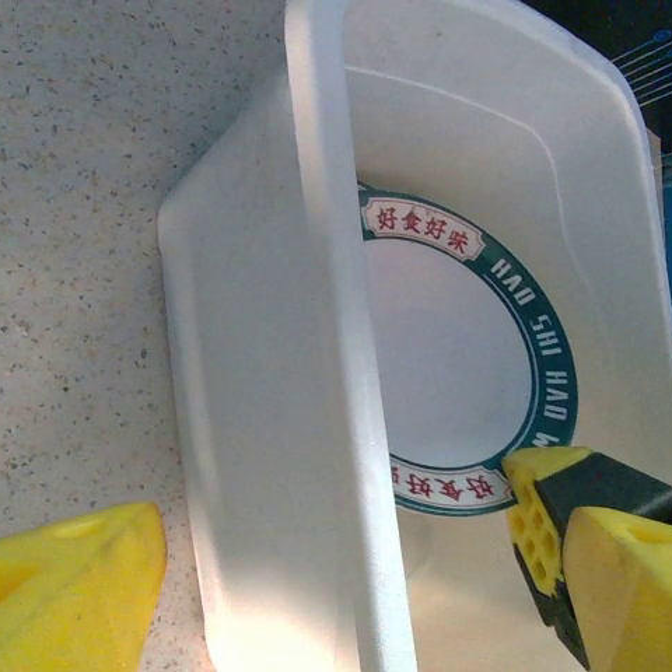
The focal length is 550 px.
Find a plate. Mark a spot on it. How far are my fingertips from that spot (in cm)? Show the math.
Where the fingertips would meet: pixel (362, 535), depth ≈ 9.3 cm
Plate: pixel (475, 360), depth ≈ 31.2 cm
Forward = object depth - fingertip depth = 31.2 - 9.3 = 21.9 cm
Right of the fingertips ≈ 6.7 cm
Down from the fingertips ≈ -2.0 cm
Distance = √(forward² + right² + down²) = √(21.9² + 6.7² + (-2.0)²) = 23.0 cm
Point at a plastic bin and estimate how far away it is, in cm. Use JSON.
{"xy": [469, 105], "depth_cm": 28.8}
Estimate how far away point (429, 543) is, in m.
0.406
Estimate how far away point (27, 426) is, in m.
0.249
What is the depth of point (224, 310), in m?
0.228
